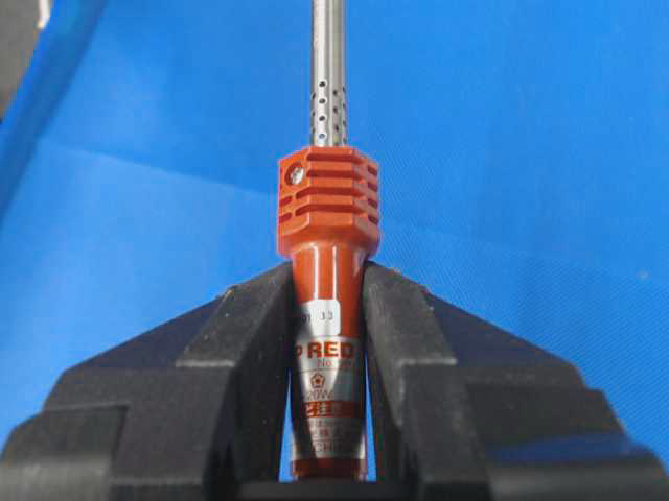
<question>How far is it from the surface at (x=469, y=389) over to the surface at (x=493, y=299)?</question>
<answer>16.7cm</answer>
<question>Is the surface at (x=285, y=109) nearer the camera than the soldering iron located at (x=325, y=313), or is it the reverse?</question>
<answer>The soldering iron located at (x=325, y=313), it seems.</answer>
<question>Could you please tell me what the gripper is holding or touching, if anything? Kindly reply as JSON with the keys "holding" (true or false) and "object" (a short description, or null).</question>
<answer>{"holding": true, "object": "soldering iron with a red-orange handle"}</answer>
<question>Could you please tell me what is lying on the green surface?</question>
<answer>The surface is blue, not green.</answer>
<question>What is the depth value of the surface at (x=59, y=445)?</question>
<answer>I'd say 6.9cm.</answer>
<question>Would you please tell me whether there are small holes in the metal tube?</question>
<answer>Yes, there are.</answer>
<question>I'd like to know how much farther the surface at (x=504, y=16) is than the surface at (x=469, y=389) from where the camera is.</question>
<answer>The surface at (x=504, y=16) sits 19.1cm further back.</answer>
